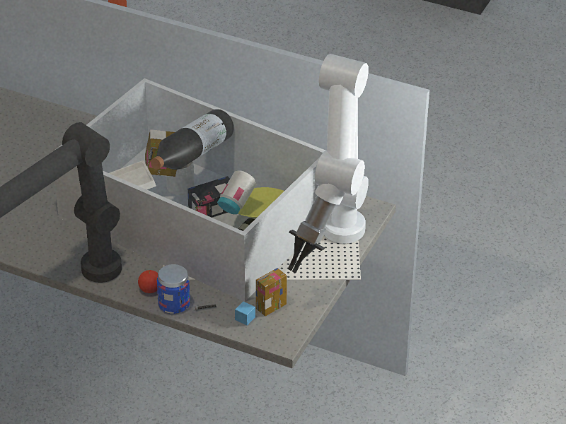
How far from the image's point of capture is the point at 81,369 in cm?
520.8

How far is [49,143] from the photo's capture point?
477.6 centimetres

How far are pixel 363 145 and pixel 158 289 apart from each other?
2.720 feet

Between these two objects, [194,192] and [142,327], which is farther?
[142,327]

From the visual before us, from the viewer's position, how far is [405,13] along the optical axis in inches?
266.02

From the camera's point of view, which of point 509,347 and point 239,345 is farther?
point 509,347

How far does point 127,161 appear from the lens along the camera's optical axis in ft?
15.437

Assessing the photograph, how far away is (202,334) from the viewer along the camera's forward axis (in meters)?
4.207

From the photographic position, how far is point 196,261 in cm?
429.8

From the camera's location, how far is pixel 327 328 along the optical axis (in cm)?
522.3

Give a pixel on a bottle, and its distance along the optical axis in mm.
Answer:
(193,140), 4371 mm

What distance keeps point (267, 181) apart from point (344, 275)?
15.28 inches

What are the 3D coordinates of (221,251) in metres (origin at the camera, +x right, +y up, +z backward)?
(-0.154, -0.098, -4.221)

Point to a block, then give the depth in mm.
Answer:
(245, 313), 4192 mm

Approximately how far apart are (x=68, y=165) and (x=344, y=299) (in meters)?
1.340

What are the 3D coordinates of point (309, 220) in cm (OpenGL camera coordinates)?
(6.4, -2.1, -411.5)

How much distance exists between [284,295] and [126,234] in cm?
46.3

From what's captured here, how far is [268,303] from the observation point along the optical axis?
4218 millimetres

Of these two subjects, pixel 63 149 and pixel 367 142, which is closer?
pixel 63 149
